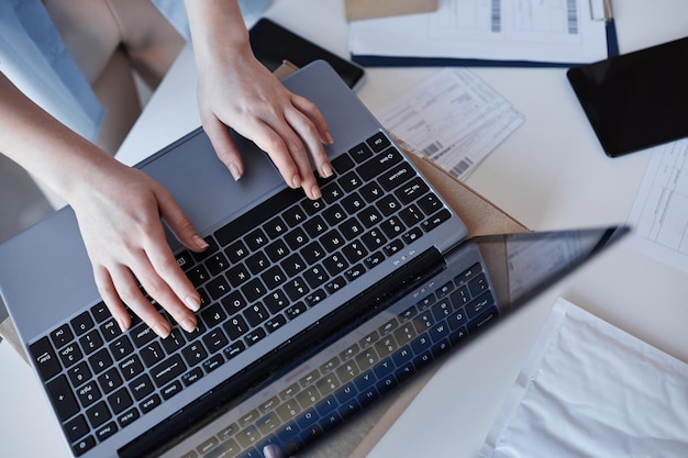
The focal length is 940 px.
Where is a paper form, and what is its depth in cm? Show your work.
Pixel: (452, 120)
Opposite edges: (376, 114), (521, 123)
Size in the image = √((521 − 376)² + (123 − 114)²) = 145 px
Actual size ≈ 13.5 cm
Depth = focal length × actual size / size in the image = 940 × 13.5 / 145 = 87.5 cm
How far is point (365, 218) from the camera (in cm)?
74.3
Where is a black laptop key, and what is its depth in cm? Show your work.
Pixel: (257, 215)
Opposite edges: (218, 239), (300, 190)
Size in the image = √((300 − 218)² + (239 − 190)²) = 96 px
Actual size ≈ 7.7 cm
Depth = focal length × actual size / size in the image = 940 × 7.7 / 96 = 75.4 cm
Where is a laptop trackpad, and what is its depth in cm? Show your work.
Pixel: (213, 179)
Opposite edges: (141, 167), (281, 187)
Size in the image = √((281 − 141)² + (187 − 167)²) = 141 px
Actual size ≈ 11.7 cm
Depth = focal length × actual size / size in the image = 940 × 11.7 / 141 = 78.0 cm
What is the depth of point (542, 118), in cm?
86.3
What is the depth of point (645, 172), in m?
0.824
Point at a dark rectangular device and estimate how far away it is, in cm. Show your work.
Pixel: (297, 52)
Opposite edges: (250, 33), (363, 76)
Size in the image = √((363 − 250)² + (76 − 33)²) = 121 px
Actual size ≈ 11.9 cm
Depth = focal length × actual size / size in the image = 940 × 11.9 / 121 = 92.4 cm
